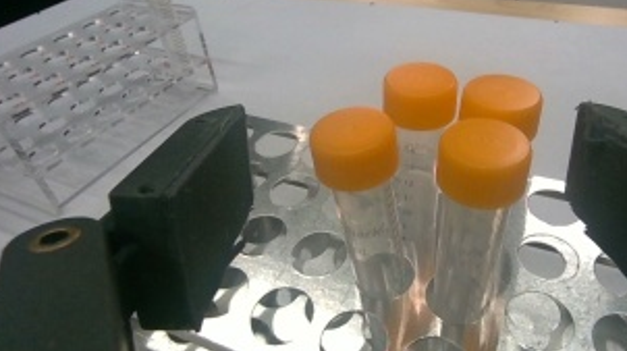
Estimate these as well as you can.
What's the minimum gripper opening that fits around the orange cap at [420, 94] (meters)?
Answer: 0.020 meters
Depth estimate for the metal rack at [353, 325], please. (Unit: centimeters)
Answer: 13.0 centimeters
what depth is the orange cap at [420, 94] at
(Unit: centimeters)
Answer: 12.0 centimeters
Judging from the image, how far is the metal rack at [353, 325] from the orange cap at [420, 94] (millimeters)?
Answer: 69 millimeters
